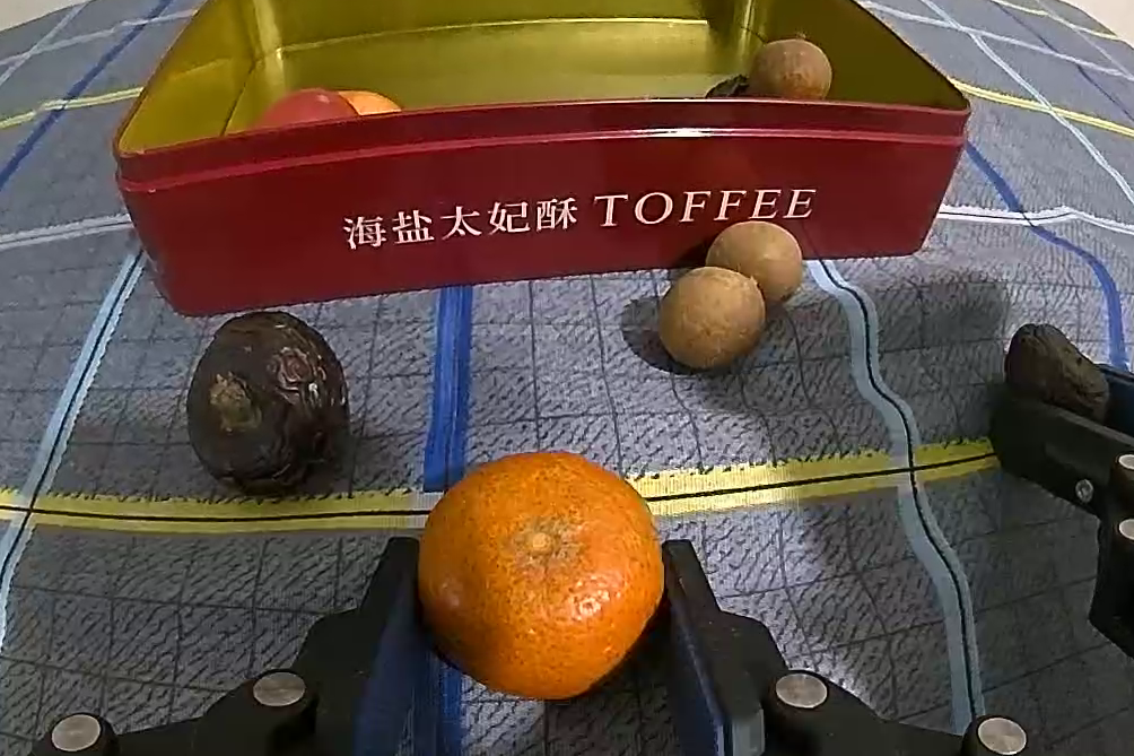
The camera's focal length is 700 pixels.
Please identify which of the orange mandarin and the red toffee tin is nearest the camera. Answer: The orange mandarin
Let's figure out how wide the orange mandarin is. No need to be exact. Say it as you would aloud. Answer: Four centimetres
